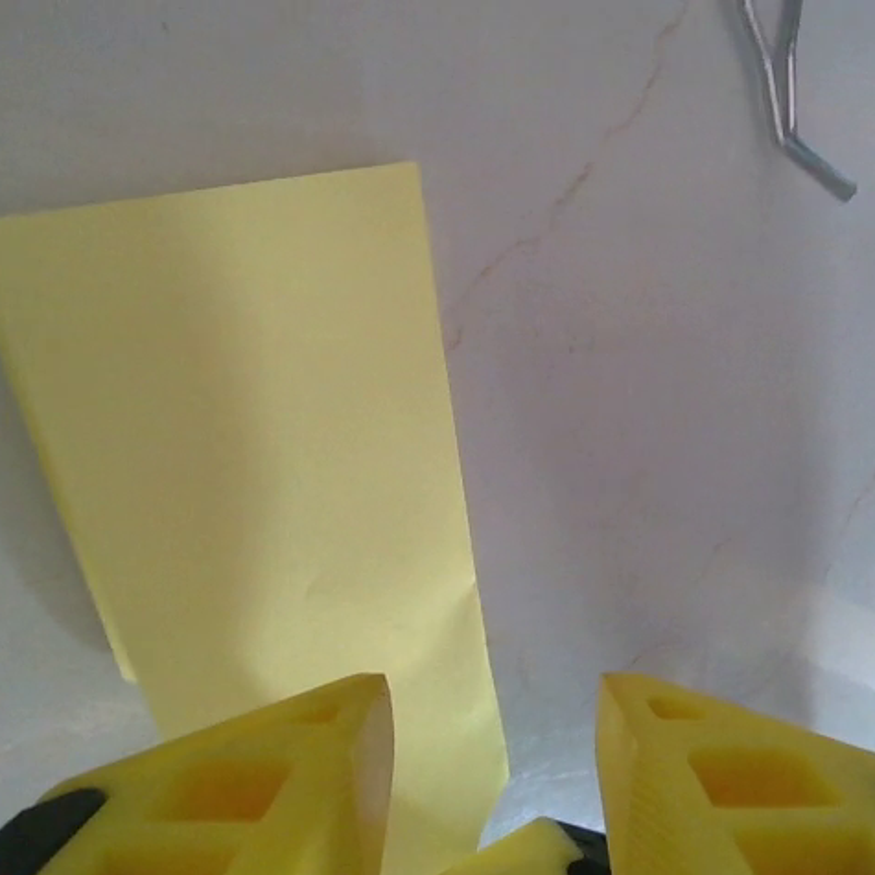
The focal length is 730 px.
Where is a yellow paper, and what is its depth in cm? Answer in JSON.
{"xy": [225, 358], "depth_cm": 16.3}
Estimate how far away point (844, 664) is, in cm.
41.2
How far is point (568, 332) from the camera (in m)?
0.23
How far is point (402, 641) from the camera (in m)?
0.21
